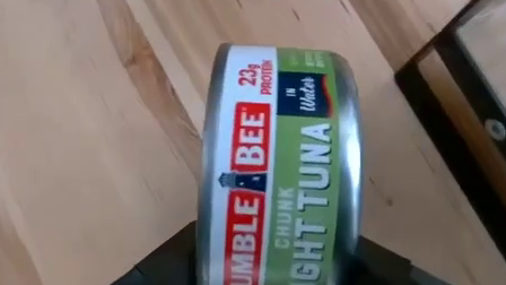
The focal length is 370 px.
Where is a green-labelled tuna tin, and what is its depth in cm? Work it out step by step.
Pixel: (281, 189)
Opposite edges: (199, 184), (361, 194)
Span in pixels = √((361 - 199)² + (194 - 184)²) = 162 px
True span ≈ 3.4 cm
Distance from the camera = focal length × true span / span in pixels = 370 × 3.4 / 162 = 7.8 cm
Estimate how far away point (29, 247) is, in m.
0.166
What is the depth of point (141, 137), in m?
0.166
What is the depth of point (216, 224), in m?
0.078
